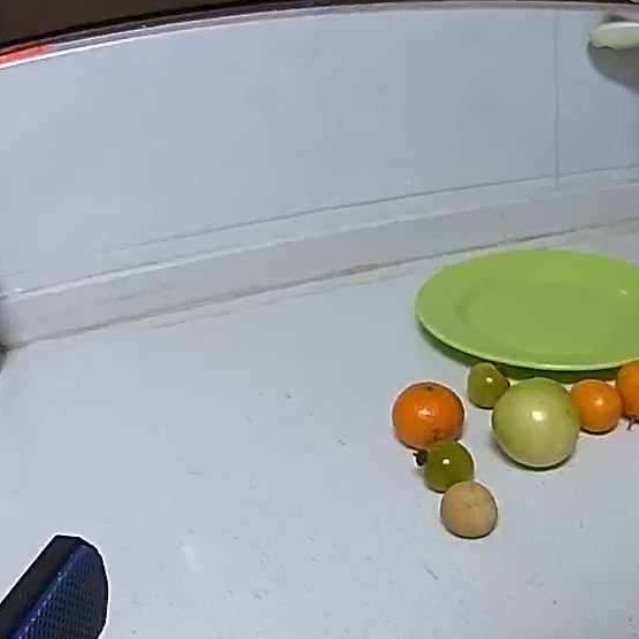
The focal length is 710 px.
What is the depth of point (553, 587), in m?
0.310
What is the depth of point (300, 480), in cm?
39.3
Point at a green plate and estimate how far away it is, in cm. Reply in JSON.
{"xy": [552, 315], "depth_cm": 56.0}
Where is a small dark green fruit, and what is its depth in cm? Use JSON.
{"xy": [447, 466], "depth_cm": 37.0}
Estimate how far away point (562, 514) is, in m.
0.355
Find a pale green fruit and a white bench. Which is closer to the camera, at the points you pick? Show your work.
Pale green fruit: at (534, 424), depth ~ 37.5 cm
White bench: at (233, 595), depth ~ 31.4 cm
Comparison: 31.4 < 37.5
Closer: white bench
